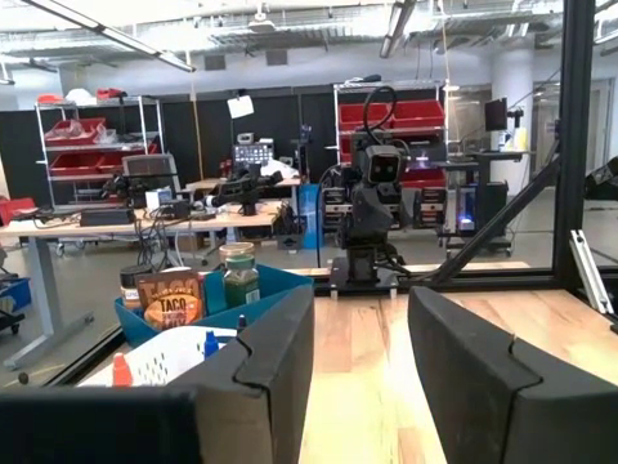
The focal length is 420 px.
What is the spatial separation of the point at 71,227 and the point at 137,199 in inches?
22.24

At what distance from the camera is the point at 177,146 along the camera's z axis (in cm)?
496.2

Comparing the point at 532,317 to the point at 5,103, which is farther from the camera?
the point at 5,103

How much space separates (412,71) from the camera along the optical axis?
16.224ft

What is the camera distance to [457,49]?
4858 mm

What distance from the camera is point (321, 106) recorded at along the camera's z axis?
4.730 metres

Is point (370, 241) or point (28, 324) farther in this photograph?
point (28, 324)

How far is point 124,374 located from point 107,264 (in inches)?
179.85

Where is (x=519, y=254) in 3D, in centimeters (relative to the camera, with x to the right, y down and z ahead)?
(189.7, 20.3, 366.4)

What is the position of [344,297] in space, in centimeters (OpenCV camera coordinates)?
(6.5, 11.9, 75.8)

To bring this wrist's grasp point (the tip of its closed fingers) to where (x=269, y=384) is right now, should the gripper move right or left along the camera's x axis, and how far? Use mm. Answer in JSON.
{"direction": "left", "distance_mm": 20}

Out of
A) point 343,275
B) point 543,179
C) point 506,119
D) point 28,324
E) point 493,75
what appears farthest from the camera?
point 493,75

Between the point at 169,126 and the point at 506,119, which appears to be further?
the point at 169,126

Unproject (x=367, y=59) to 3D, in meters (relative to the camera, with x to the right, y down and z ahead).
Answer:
(0.705, -2.055, 4.966)

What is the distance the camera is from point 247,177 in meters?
2.361

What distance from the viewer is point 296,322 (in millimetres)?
82

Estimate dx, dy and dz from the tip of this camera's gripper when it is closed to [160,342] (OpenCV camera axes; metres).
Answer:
(-0.170, 0.096, 0.333)

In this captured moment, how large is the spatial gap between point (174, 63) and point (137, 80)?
519mm

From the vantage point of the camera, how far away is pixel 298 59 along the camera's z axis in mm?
5015

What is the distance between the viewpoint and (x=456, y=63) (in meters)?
4.878

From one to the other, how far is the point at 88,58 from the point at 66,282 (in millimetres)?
2826

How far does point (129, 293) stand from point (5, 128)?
5.504m

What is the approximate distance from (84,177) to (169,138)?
3.375 ft

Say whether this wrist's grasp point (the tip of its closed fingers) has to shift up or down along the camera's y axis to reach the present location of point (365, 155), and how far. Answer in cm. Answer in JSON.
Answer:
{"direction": "up", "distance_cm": 13.3}

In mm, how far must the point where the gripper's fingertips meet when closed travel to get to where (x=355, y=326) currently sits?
539

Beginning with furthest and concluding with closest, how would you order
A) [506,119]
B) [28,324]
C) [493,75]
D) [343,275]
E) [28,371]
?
[493,75] → [506,119] → [28,324] → [28,371] → [343,275]

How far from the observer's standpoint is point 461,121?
14.923 feet
